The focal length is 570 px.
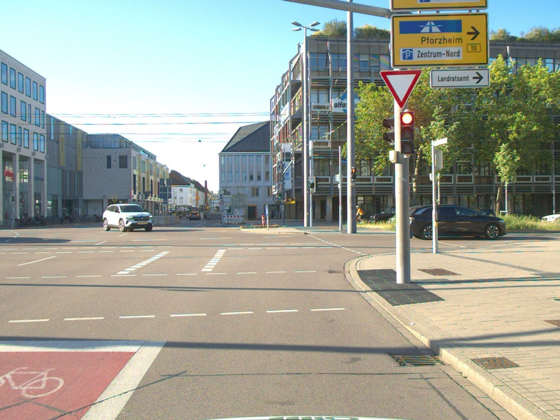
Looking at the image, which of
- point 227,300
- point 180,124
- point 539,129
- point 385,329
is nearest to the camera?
point 385,329

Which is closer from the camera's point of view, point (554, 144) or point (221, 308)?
point (221, 308)

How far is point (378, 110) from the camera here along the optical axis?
188 ft

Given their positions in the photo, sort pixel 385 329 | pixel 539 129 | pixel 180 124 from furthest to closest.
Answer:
pixel 539 129 > pixel 180 124 > pixel 385 329

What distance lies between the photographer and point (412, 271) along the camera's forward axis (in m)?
13.1

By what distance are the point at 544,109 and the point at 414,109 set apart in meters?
14.1

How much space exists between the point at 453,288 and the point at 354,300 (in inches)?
83.7

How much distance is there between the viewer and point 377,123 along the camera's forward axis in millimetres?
56888

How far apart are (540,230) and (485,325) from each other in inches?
1008

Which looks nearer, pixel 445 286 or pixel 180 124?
pixel 445 286

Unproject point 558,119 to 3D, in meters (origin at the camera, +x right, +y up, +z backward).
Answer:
(34.84, 10.79, -70.39)

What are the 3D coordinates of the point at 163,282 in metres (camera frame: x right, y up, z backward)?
(-2.33, -1.38, -11.30)

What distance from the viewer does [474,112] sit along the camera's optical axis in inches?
2667

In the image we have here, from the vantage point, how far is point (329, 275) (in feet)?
41.5

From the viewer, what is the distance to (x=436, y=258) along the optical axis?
52.3ft

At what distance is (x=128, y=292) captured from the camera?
1005cm

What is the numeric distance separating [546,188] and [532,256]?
58634 millimetres

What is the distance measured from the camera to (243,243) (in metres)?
23.0

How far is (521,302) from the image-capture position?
847 centimetres

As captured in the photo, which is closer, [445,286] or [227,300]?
[227,300]

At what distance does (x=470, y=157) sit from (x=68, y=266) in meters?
52.6

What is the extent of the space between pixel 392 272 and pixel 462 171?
165ft

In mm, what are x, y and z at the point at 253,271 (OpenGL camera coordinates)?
(-625, -1373, -13192)
